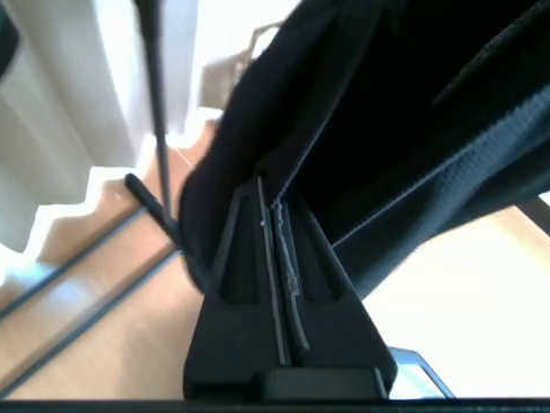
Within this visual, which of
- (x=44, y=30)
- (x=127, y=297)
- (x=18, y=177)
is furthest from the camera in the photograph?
(x=127, y=297)

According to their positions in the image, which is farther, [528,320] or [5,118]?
[528,320]

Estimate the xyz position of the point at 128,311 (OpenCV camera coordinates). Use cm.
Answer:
(-40.0, 28.7, 97.9)

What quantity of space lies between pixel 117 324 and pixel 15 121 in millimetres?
576

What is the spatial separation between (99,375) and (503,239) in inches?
53.58

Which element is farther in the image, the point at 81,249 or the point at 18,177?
the point at 81,249

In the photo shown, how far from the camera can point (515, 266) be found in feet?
4.37

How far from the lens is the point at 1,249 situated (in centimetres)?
89.2

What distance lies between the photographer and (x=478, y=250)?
4.359ft

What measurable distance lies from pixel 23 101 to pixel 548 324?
158.1 cm

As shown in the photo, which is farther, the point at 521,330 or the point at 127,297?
the point at 521,330

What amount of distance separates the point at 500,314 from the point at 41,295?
138.5 centimetres

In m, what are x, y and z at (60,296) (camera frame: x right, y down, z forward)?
(-0.585, 0.245, 0.953)

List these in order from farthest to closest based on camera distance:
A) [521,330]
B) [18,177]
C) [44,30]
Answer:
[521,330]
[18,177]
[44,30]

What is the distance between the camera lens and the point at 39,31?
0.55m

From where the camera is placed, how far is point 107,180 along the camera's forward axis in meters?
1.09

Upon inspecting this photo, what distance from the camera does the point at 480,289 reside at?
4.180 ft

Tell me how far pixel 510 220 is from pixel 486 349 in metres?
0.48

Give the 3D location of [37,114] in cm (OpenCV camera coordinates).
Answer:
(-46.0, -17.9, 67.4)

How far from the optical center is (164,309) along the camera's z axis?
100.3 centimetres

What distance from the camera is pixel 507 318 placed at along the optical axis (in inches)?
49.27

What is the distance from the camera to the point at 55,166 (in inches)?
32.47

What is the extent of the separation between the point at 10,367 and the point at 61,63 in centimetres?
76.3
